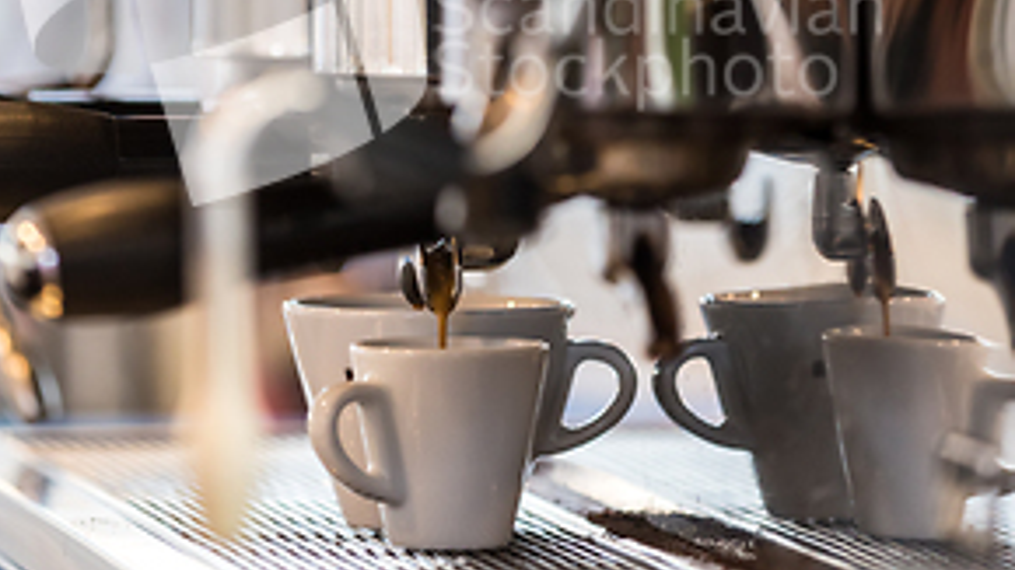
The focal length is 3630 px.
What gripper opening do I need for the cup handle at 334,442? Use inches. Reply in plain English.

The span of the cup handle at 334,442 from edge to edge is 0.9 in.

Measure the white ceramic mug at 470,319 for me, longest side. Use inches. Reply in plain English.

The longest visible dimension of the white ceramic mug at 470,319 is 4.6 in.

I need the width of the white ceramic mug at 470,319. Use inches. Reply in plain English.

In reality, the white ceramic mug at 470,319 is 3.2 in wide.

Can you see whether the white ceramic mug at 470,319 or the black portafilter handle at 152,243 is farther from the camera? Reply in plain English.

Out of the white ceramic mug at 470,319 and the black portafilter handle at 152,243, the one further from the camera is the white ceramic mug.

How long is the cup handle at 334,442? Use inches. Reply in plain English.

In the real world, the longest dimension of the cup handle at 334,442 is about 1.5 in.

